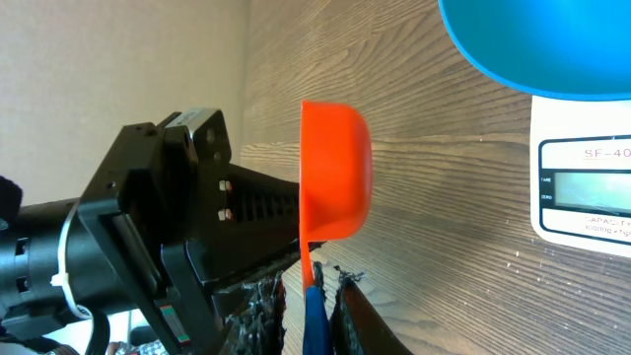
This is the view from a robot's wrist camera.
> Please give the three-axis offset from the jaws to the light blue bowl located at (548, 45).
right 12.1 centimeters, up 6.4 centimeters and forward 10.6 centimeters
> How far forward must the end effector still travel before its fingertips come level with the white scale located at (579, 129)?
9.9 centimeters
> Along the tool's up/down axis, how far is the white scale from the gripper's pointing line?
up 2.2 centimeters
> In the left-right direction, how far is the white scale from the fingers?
right 14.7 centimeters
